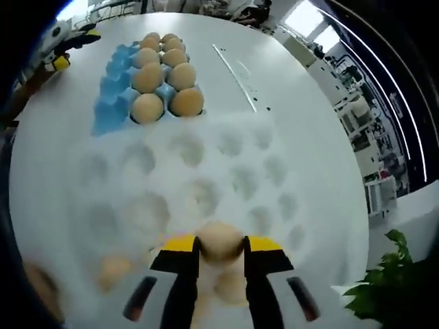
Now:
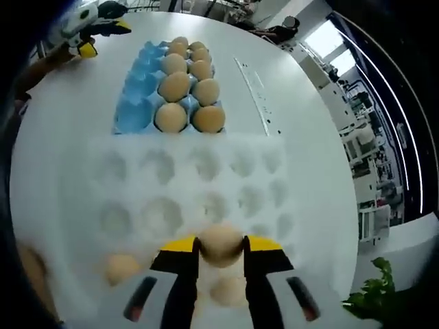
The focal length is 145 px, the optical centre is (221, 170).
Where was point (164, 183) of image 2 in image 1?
[147, 177]
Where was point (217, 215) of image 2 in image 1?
[209, 203]
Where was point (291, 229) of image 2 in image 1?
[296, 208]
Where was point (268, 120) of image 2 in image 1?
[255, 99]
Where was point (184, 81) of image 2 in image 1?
[157, 70]
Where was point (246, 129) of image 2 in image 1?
[232, 110]
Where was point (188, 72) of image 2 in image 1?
[161, 62]
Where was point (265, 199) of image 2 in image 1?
[261, 178]
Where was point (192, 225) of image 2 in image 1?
[182, 218]
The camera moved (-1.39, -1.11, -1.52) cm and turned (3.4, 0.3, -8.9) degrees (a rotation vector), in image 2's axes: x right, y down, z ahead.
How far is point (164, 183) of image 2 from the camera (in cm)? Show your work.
Match in image 1: (147, 177)
Lens distortion: too large to triangulate
Depth ≈ 13.9 cm
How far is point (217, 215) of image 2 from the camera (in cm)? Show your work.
Match in image 1: (209, 203)
Lens distortion: small
Without the rotation = (209, 203) rotated by (-3.4, -0.3, 8.9) degrees = (202, 210)
Shift in x = 202 - 217 = -15 px
Pixels from centre = 202 - 221 = -19 px
Depth = (focal length × move right - pixels from centre × move ahead) / shift = (145 × (-1.39) - (-19) × (-1.52)) / (-15) = (-201.55 - 28.88) / (-15) = -230.43 / (-15) = 15.4 cm
